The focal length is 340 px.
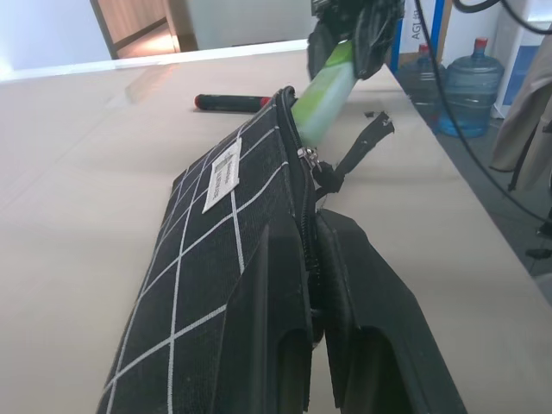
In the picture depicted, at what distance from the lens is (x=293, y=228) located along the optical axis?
0.269 feet

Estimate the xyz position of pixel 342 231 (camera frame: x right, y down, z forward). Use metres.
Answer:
(0.015, 0.006, 0.079)

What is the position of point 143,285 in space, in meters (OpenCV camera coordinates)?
(-0.076, 0.045, 0.192)

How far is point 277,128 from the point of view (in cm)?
17.3

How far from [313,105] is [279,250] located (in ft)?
0.452

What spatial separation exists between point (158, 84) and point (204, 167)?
1.353 feet

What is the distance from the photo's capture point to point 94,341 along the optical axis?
0.186 metres

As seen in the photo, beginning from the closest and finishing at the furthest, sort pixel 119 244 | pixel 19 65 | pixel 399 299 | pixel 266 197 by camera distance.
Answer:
pixel 399 299, pixel 266 197, pixel 119 244, pixel 19 65

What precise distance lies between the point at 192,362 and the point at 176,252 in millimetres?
71

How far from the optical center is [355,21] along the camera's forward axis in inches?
9.60

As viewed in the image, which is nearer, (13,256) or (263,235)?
(263,235)

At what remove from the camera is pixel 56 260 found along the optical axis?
244 mm

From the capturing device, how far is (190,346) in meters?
0.126

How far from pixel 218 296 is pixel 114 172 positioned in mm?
261

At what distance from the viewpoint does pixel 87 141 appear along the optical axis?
0.412m

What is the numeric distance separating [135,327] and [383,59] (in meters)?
0.213

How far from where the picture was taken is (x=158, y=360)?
0.438 ft

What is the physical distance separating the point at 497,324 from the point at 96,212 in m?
0.292

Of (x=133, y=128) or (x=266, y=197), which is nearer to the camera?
(x=266, y=197)

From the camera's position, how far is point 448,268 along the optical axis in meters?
0.195

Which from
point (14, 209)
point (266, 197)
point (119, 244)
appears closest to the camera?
point (266, 197)

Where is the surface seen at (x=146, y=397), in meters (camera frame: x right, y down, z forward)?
(-0.049, 0.071, 0.125)

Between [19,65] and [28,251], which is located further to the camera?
[19,65]
